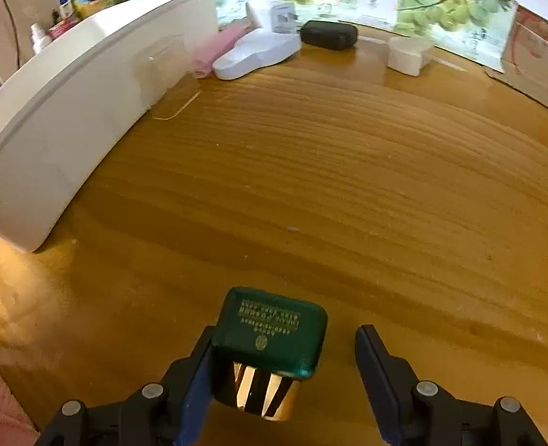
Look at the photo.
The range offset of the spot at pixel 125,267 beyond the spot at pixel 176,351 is 29 mm.
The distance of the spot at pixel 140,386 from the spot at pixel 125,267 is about 68 mm.
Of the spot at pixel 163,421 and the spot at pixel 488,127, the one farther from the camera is the spot at pixel 488,127.
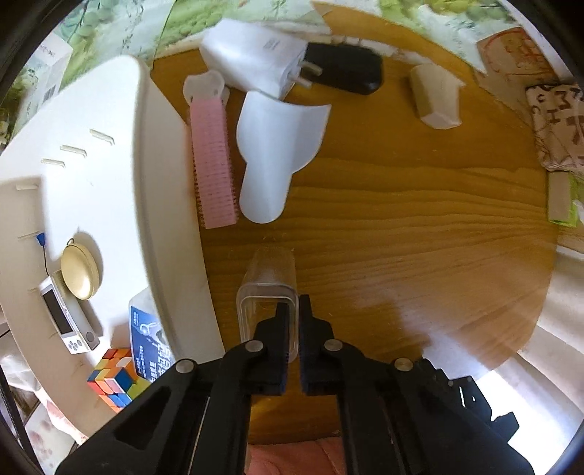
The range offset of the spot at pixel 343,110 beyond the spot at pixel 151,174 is 70 mm.
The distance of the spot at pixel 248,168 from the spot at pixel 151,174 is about 65 mm.
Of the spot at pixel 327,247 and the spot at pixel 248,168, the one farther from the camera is the spot at pixel 327,247.
